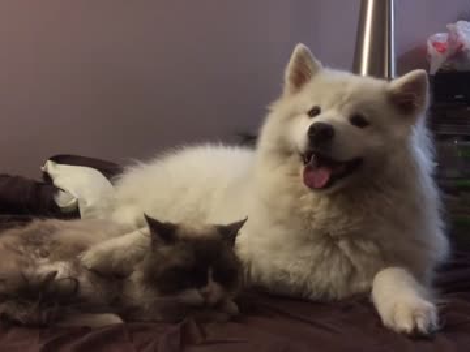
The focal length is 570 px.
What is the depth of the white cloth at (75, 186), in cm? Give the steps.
Edge pixels: (46, 160), (106, 213)
Physical size ≈ 29.4 cm
Size in pixels = √((106 − 46)² + (213 − 160)²) = 80 px
Depth = focal length × physical size ÷ size in pixels = 570 × 29.4 ÷ 80 = 209.5 cm
